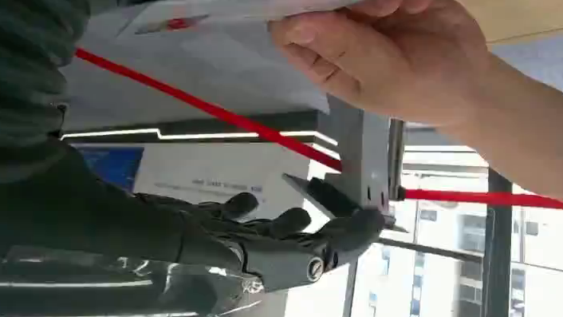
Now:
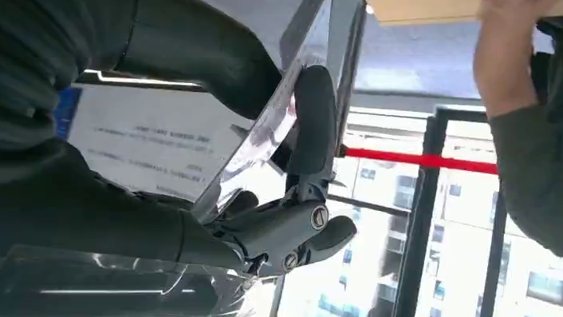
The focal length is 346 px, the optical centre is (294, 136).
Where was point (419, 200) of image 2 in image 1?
[491, 243]
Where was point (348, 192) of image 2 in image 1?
[410, 238]
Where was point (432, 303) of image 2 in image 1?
out of view
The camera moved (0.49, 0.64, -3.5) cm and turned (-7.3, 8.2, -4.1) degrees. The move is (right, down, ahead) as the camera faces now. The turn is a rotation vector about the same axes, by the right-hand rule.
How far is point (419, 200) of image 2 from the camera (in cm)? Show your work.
Match in image 1: (491, 243)
Lens distortion: small
With the camera's turn undone = (491, 243) rotated by (7.3, -8.2, 4.1) degrees = (419, 202)
Disparity in y = 202 − 200 = 2 px, too small to triangulate
Estimated depth ≈ 322.1 cm
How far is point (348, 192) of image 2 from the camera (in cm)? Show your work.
Match in image 1: (410, 238)
Lens distortion: small
With the camera's turn undone = (410, 238) rotated by (7.3, -8.2, 4.1) degrees = (349, 195)
Disparity in y = 195 − 192 = 3 px, too small to triangulate
Estimated depth ≈ 369.2 cm
